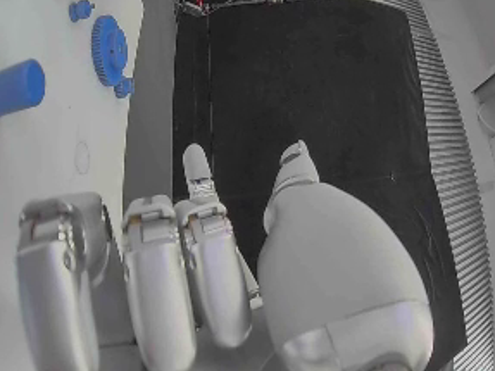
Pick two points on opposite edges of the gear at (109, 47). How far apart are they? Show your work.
Actual size ~ 5.9 cm
Endpoints: (109, 16), (109, 85)
Size in the image = 85 - 16 = 69 px
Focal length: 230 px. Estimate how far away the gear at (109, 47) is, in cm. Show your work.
Depth = focal length * actual size / size in the image = 230 * 5.9 / 69 = 19.7 cm
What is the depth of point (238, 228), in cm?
84.0
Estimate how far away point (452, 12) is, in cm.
164.4
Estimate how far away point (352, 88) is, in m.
1.041
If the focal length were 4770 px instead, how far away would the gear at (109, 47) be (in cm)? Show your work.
Depth = focal length * actual size / size in the image = 4770 * 5.9 / 69 = 407.9 cm
